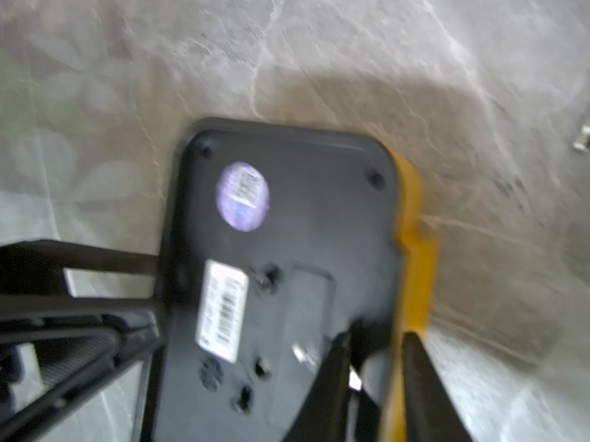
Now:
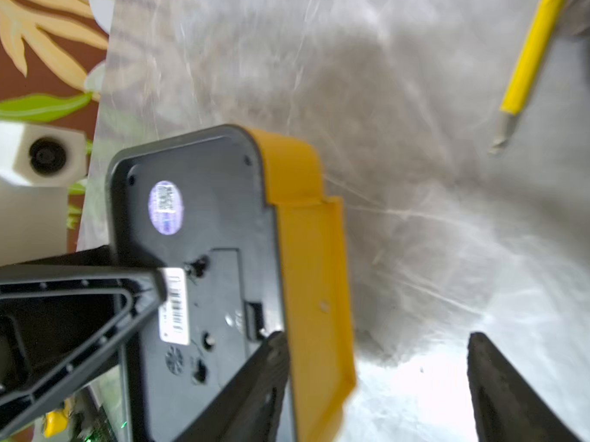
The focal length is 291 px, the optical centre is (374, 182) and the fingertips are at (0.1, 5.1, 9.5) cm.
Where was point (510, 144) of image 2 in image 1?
out of view
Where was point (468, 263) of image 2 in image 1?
[524, 295]
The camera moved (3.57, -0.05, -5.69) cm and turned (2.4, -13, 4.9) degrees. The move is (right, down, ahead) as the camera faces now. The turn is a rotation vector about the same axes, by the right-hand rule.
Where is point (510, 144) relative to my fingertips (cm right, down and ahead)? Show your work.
In image 1: out of view, so can't triangulate
Depth by eye ≈ 14.2 cm
Right of the camera = (x - centre x) · depth / focal length = (510 - 374) · 14.2 / 291 = 6.6 cm
Down from the camera = (y - centre y) · depth / focal length = (144 - 182) · 14.2 / 291 = -1.9 cm
From the fingertips = (right, down, depth) - fingertips = (6.6, -1.9, 14.2) - (0.1, 5.1, 9.5) = (6.5, -7.0, 4.7) cm
Between the fingers? no
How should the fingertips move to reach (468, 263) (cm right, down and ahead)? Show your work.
In image 1: (524, 295)
Lens distortion: small
Without the rotation = (524, 295) rotated by (-2.4, 13, -4.9) degrees = (637, 311)
Disparity in x = 637 - 468 = 169 px
Pixels from centre = 637 - 374 = 263 px
Depth = (focal length · move right - pixels from centre · move ahead) / disparity = (291 · 3.57 - 263 · (-5.69)) / 169 = (1038.87 - (-1496.47)) / 169 = 2535.34 / 169 = 15.0 cm
Right of the camera ≈ 4.8 cm
Down from the camera ≈ 3.9 cm
From the fingertips = (right, down, depth) - fingertips = (4.8, 3.9, 15.0) - (0.1, 5.1, 9.5) = (4.7, -1.2, 5.5) cm
Between the fingers? no
